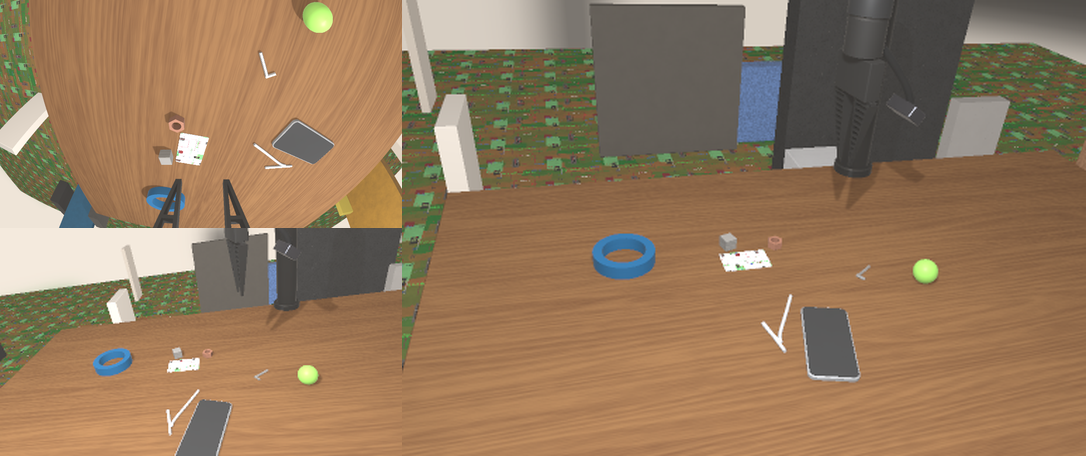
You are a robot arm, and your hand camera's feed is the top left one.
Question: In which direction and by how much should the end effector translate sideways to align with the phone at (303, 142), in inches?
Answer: 8.1in right

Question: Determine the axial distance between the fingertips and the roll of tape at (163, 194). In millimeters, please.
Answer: 159mm

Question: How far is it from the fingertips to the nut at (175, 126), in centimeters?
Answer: 21.1cm

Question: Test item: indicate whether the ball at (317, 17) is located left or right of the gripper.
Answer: right

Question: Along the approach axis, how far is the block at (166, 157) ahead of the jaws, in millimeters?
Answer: 161mm

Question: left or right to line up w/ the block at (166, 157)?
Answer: left

